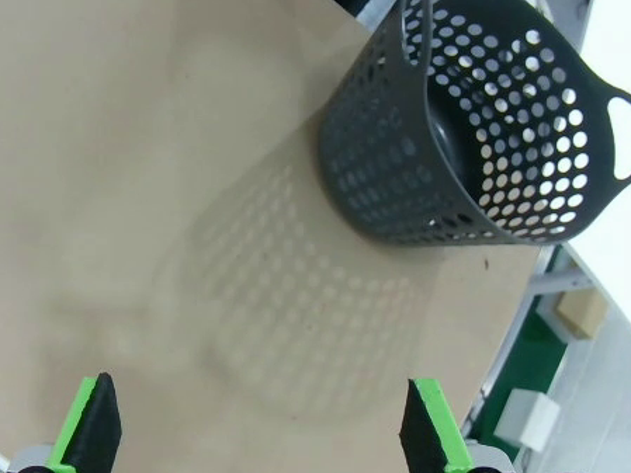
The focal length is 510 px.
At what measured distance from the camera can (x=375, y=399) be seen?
1.643 feet

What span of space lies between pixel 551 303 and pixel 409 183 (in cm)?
142.3

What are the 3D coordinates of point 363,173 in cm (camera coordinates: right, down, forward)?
(4.1, -5.4, 42.8)

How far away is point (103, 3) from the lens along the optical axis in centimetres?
44.6

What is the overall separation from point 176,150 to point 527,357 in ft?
4.960

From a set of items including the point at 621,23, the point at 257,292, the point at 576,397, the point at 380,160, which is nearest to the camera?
the point at 380,160

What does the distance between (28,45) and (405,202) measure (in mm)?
379

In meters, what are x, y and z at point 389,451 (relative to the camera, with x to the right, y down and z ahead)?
(0.082, 0.225, 0.499)

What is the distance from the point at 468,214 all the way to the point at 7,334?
38.1 cm

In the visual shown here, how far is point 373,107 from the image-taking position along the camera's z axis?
371 millimetres

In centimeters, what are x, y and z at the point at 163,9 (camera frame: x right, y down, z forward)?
(-15.3, -23.7, 47.3)

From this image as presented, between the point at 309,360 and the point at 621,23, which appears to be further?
the point at 621,23

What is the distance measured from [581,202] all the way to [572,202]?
0.012m

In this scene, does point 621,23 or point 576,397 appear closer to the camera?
point 621,23

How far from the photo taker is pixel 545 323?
161.9cm

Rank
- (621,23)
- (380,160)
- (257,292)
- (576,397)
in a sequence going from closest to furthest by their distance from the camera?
(380,160), (257,292), (621,23), (576,397)

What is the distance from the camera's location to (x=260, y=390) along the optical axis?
452 millimetres

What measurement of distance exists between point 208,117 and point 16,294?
0.801 ft

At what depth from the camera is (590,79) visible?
41.8cm

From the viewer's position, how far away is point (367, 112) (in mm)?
383

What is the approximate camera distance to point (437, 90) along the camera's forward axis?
561 mm

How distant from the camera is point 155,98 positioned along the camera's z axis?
17.88 inches
